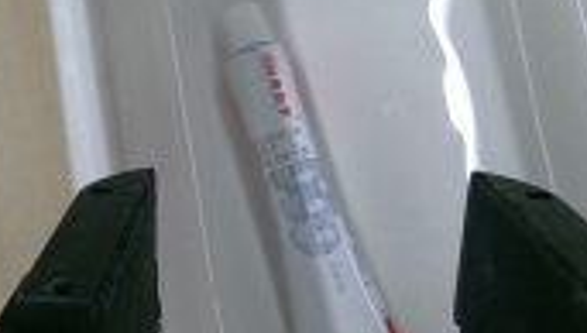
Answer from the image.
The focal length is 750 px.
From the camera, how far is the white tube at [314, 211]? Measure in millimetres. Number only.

240

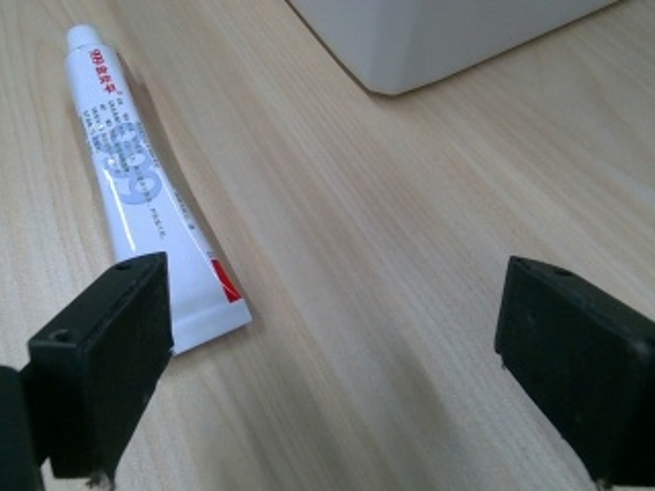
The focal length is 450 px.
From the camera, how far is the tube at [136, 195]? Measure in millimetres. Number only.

133

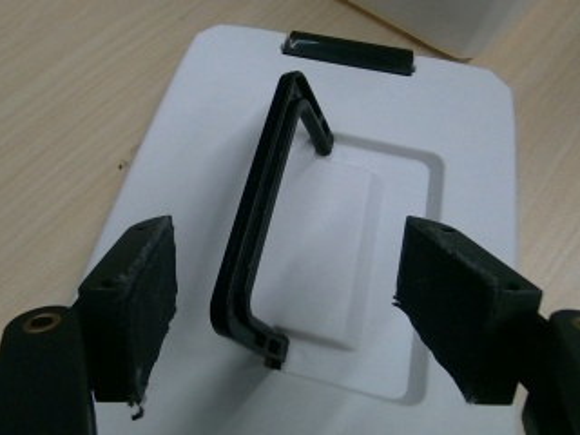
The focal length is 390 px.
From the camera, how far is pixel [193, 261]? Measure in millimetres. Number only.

166

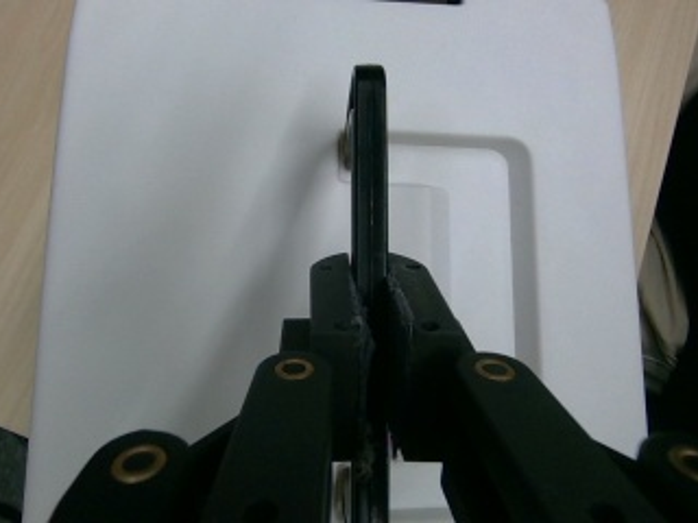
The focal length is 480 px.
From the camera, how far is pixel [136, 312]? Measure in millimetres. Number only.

169

